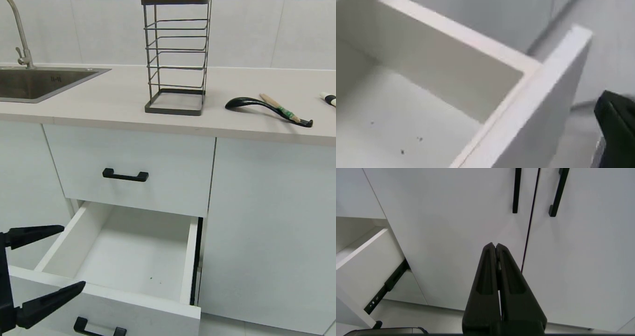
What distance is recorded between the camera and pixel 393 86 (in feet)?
1.595

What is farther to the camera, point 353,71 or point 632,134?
point 353,71

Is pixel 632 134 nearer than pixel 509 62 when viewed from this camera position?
Yes

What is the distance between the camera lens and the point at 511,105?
269 mm

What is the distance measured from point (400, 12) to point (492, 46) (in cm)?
10.7

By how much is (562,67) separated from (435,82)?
0.648ft

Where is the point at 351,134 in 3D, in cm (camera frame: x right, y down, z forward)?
(-17.2, 6.3, 44.3)

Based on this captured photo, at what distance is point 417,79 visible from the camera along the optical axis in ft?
1.560

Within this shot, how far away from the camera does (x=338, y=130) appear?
44.6 cm

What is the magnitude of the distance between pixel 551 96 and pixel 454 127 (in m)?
0.184

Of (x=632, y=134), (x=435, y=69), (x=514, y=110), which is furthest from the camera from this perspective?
(x=435, y=69)

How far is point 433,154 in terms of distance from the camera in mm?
427

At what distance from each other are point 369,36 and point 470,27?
174mm

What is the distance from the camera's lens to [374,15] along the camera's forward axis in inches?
16.47

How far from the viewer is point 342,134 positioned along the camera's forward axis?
17.44 inches

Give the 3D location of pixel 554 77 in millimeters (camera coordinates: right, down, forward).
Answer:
(51, -4, 288)

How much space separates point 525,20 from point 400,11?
1.372 ft

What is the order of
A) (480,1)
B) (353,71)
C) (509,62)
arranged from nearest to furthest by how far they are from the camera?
(509,62)
(353,71)
(480,1)

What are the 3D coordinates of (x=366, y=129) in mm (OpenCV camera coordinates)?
(-152, 58, 447)

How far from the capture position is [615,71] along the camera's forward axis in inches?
35.58

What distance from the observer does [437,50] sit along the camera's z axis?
39.2cm

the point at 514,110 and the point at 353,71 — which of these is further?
the point at 353,71
